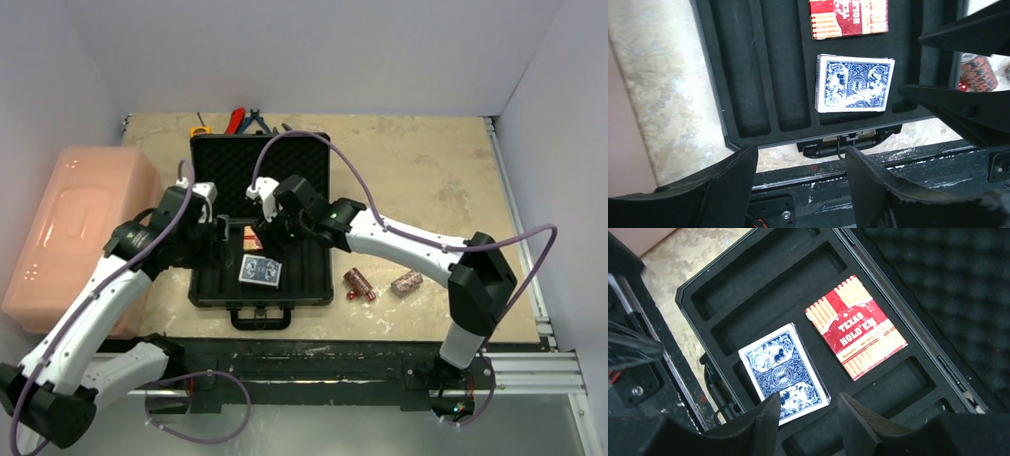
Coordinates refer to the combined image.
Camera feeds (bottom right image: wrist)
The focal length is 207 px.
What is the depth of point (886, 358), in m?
0.207
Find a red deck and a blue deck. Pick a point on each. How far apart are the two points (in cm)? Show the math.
Red deck: at (855, 325), depth ≈ 21.3 cm
Blue deck: at (783, 370), depth ≈ 21.3 cm
Offset in the image plane ≈ 8.8 cm
Depth offset = 21.3 - 21.3 = 0.0 cm
Straight-line distance = sqrt(offset in the image plane^2 + depth offset^2) = sqrt(8.8^2 + 0.0^2) = 8.8 cm
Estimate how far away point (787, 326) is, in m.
0.213
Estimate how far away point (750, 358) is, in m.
0.219
